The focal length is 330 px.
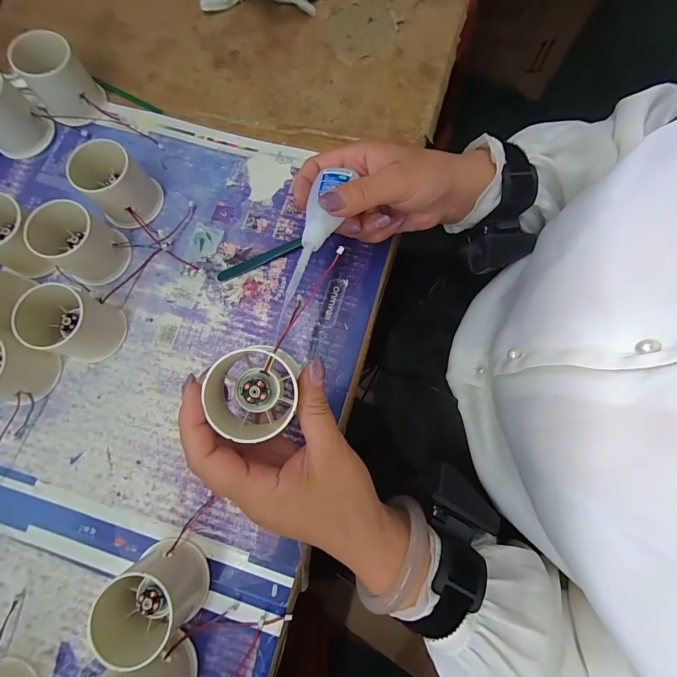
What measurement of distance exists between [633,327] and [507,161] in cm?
16.2

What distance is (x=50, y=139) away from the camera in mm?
327

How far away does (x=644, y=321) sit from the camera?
0.173 metres

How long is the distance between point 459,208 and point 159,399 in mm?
293

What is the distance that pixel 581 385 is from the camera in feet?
0.631

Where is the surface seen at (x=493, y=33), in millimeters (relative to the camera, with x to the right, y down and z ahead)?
(460, -906, 993)

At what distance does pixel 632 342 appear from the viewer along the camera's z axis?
17.4 centimetres

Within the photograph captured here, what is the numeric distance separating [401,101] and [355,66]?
0.218 ft

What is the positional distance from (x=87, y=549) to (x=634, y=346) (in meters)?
0.387

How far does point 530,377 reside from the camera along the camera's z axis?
0.716 feet

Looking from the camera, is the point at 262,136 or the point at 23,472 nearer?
the point at 23,472

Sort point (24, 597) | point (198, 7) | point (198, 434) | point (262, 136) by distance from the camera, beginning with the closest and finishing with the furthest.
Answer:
point (198, 434) < point (24, 597) < point (262, 136) < point (198, 7)

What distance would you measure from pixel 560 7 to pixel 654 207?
1.282m

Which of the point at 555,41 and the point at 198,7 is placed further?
the point at 555,41

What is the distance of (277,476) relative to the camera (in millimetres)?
183

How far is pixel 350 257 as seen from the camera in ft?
0.998

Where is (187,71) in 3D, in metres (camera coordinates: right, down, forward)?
(-0.159, -0.281, 0.352)

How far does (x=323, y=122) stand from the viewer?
1.103ft

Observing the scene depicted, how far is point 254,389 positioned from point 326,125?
28.2cm

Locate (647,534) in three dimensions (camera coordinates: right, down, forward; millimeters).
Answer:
(138, 87, 149)

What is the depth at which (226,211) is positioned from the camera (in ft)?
1.042

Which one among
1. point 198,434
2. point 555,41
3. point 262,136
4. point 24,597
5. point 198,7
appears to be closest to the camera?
point 198,434

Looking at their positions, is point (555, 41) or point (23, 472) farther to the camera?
point (555, 41)
